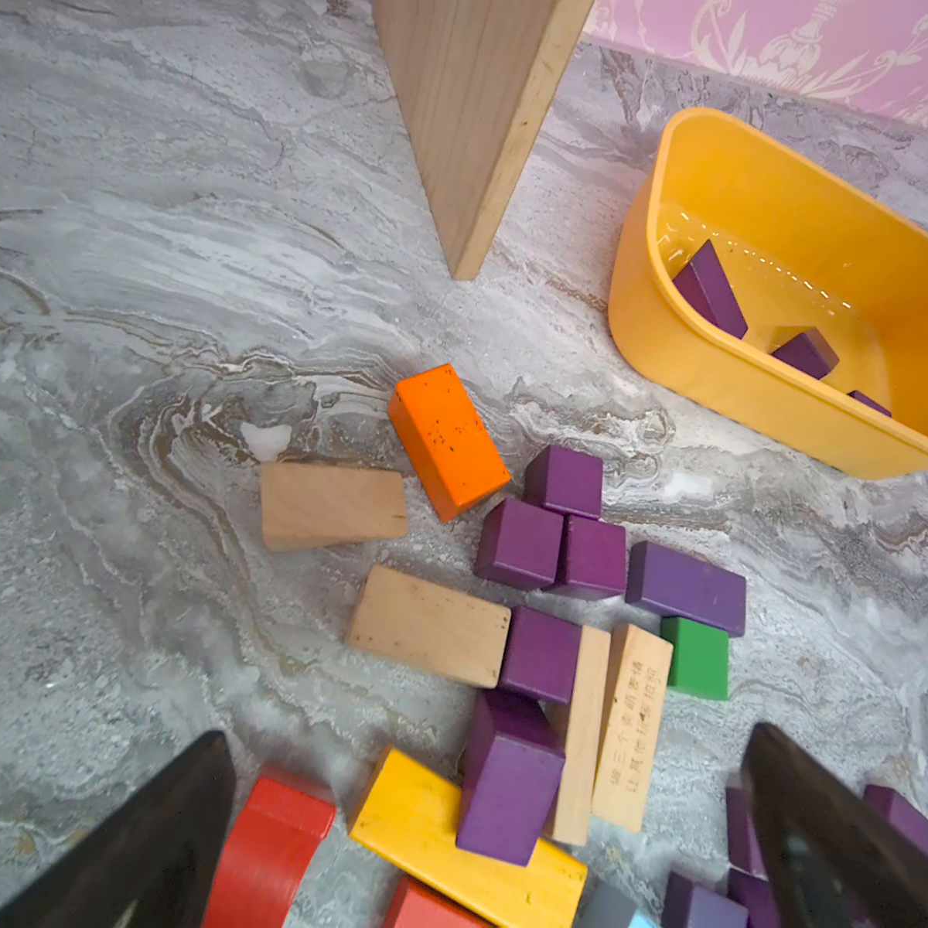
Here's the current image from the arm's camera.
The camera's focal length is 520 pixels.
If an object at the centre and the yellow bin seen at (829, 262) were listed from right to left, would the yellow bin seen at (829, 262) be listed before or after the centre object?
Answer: Before.
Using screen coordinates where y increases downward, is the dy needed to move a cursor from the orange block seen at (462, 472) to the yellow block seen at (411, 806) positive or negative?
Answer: Positive.
